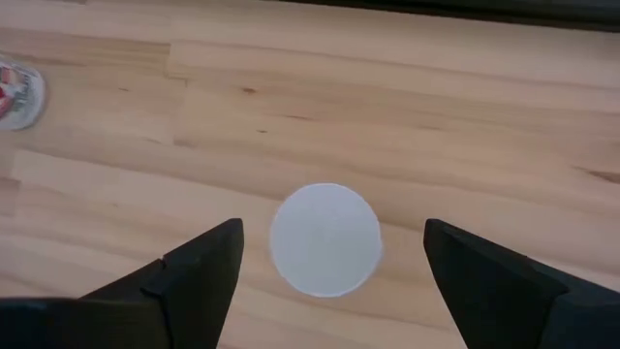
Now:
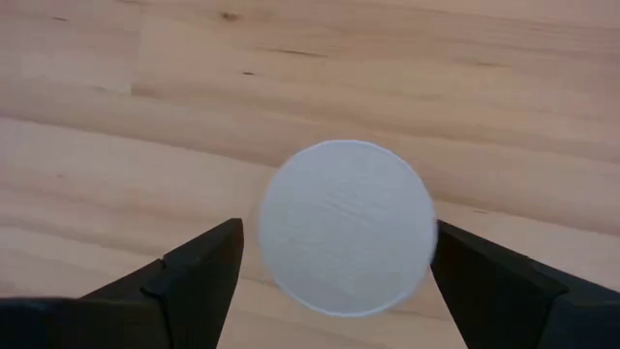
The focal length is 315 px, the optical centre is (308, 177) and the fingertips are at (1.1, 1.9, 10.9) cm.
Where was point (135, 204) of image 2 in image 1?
[170, 227]
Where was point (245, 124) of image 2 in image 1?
[259, 169]
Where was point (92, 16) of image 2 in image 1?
[148, 88]
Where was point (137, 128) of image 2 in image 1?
[176, 170]
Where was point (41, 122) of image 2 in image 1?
[104, 164]
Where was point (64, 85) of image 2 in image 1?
[123, 137]
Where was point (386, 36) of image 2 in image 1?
[365, 107]
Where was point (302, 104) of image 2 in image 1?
[302, 154]
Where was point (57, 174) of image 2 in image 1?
[113, 204]
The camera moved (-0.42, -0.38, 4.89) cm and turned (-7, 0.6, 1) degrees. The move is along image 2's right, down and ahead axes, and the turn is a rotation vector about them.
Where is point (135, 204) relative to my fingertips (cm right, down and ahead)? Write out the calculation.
Match in image 1: (170, 227)
Lens distortion: small
Without the rotation = (170, 227) rotated by (7, -0.6, -1) degrees = (168, 191)
Disparity in x = 168 - 135 = 33 px
Pixels from centre = 168 - 308 = -140 px
Depth = (focal length * move right - pixels from centre * move ahead) / disparity = (315 * (-0.42) - (-140) * 4.89) / 33 = (-132.3 - (-684.6)) / 33 = 552.3 / 33 = 16.7 cm
Right of the camera = (x - centre x) * depth / focal length = (135 - 308) * 16.7 / 315 = -9.2 cm
Down from the camera = (y - centre y) * depth / focal length = (204 - 177) * 16.7 / 315 = 1.4 cm
Offset = (right, down, depth) - fingertips = (-9.2, 1.4, 16.7) - (1.1, 1.9, 10.9) = (-10.3, -0.5, 5.8) cm
Would the fingertips close on that exact spot? no
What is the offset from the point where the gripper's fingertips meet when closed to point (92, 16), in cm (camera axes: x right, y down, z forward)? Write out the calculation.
Match in image 1: (148, 88)
Lens distortion: small
Without the rotation = (148, 88) rotated by (7, -0.6, -1) degrees = (135, 47)
Disparity in x = 135 - 92 = 43 px
Pixels from centre = 135 - 308 = -173 px
Depth = (focal length * move right - pixels from centre * move ahead) / disparity = (315 * (-0.42) - (-173) * 4.89) / 43 = (-132.3 - (-845.97)) / 43 = 713.67 / 43 = 16.6 cm
Right of the camera ≈ -11.6 cm
Down from the camera ≈ -8.6 cm
Offset = (right, down, depth) - fingertips = (-11.6, -8.6, 16.6) - (1.1, 1.9, 10.9) = (-12.7, -10.5, 5.7) cm
Would the fingertips close on that exact spot? no
